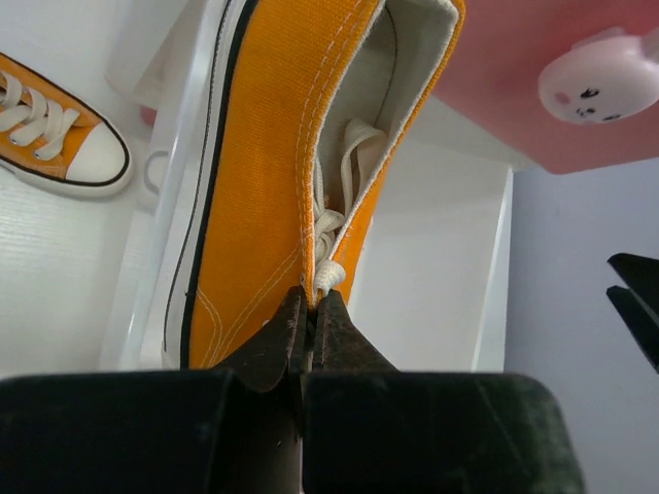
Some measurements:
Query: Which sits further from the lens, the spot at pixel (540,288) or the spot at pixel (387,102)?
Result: The spot at pixel (540,288) lies farther out.
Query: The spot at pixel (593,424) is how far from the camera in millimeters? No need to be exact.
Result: Close to 716 millimeters.
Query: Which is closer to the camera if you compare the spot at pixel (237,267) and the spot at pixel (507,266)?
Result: The closer one is the spot at pixel (237,267).
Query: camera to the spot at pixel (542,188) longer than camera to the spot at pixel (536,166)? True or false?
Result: true
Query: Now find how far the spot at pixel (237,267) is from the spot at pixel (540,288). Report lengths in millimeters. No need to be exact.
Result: Somewhere around 829 millimeters.
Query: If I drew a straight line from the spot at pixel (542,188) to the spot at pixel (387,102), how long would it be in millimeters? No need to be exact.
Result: Best guess: 850 millimeters.
